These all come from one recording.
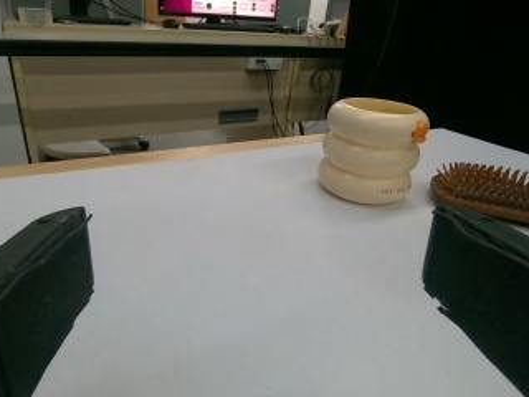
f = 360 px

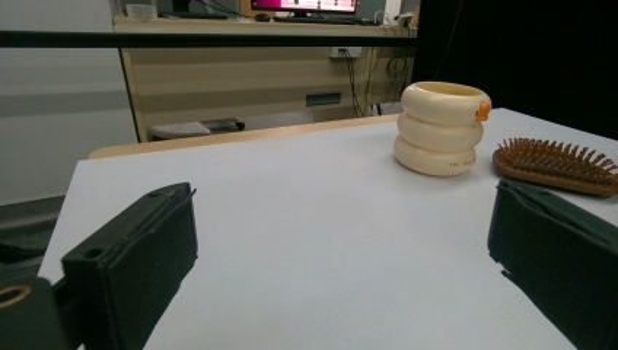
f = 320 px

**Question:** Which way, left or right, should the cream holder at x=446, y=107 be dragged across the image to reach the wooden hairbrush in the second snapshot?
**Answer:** right

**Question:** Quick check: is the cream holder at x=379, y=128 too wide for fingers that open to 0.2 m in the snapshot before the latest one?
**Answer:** no

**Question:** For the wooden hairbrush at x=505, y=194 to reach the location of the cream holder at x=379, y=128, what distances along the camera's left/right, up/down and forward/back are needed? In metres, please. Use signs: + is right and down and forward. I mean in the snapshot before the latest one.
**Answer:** -0.134, -0.064, -0.013

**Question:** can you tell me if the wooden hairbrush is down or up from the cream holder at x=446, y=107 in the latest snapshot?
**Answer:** down

